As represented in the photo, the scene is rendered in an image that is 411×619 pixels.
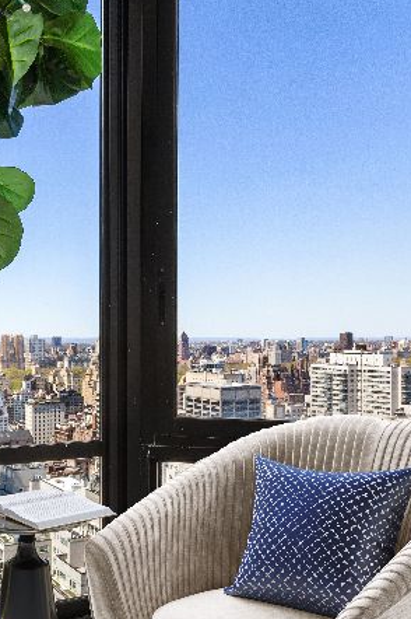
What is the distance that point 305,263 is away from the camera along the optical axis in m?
2.73

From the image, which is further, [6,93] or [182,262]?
[182,262]

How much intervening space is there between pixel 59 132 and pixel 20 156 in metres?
0.18

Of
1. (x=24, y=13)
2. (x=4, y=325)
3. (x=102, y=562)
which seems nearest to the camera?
(x=24, y=13)

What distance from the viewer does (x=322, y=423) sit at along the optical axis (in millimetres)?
2335

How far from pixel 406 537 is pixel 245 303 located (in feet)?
3.31

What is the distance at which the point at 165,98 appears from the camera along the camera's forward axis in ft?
9.37

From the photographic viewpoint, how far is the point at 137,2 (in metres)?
2.87

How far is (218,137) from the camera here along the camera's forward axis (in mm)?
2832

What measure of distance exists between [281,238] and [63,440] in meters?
1.02

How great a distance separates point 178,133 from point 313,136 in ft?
1.56

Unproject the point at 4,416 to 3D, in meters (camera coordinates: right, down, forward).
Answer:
(-0.66, 0.35, 2.58)

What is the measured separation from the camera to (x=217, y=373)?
2.78 m

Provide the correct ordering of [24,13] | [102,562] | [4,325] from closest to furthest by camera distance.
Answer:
[24,13] → [102,562] → [4,325]

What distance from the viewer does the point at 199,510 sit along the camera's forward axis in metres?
2.17

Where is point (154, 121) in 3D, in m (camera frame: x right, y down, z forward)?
(-0.18, -0.66, 2.86)

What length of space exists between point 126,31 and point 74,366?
119cm

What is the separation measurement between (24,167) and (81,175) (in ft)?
0.72

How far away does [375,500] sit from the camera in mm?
1946

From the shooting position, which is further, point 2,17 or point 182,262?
point 182,262

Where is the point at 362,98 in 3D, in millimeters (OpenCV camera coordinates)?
(508, -682, 2694)

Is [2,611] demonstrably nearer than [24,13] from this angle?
No

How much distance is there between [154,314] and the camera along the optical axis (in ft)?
9.24
